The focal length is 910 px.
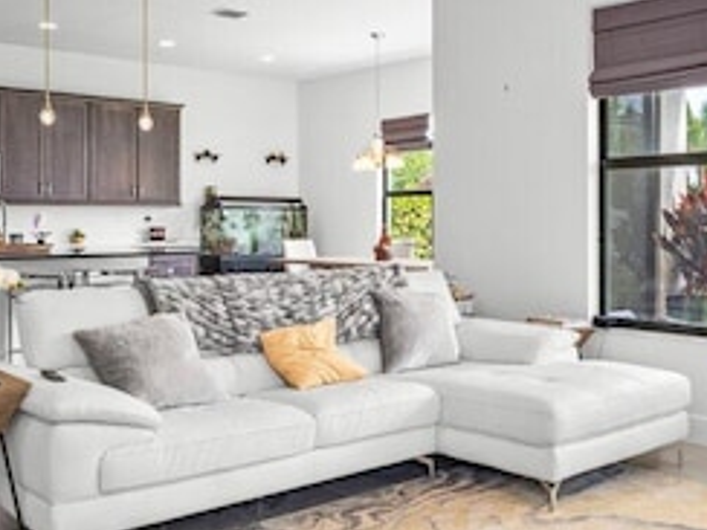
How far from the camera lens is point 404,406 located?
13.5ft

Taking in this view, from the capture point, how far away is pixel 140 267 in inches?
305

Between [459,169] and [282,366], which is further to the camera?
[459,169]

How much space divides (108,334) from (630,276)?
2.93 meters

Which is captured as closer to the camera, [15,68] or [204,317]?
[204,317]

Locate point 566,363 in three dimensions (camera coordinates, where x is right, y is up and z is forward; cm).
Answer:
(108, -48, 447)

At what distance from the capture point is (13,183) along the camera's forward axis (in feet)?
30.8

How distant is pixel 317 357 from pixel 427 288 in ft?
3.13

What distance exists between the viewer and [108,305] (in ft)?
13.4

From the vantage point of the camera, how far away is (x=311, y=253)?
32.4ft

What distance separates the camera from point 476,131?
5863 millimetres

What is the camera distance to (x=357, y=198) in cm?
1087

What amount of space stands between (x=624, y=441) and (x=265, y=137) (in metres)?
8.20

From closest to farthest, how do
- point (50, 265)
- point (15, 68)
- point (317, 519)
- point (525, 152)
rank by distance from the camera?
point (317, 519), point (525, 152), point (50, 265), point (15, 68)

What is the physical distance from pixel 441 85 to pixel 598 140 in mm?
1312

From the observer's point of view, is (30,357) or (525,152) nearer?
(30,357)

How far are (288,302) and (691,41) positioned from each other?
8.29 feet

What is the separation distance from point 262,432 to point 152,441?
443 mm

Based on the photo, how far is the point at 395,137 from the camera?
10186 millimetres

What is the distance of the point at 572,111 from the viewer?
5.25 meters

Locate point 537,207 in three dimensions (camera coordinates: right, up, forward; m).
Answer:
(1.15, 0.36, 5.47)

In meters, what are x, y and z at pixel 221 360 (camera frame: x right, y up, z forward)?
(-0.57, -0.42, 4.22)

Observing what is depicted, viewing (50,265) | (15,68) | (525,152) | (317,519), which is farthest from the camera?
(15,68)
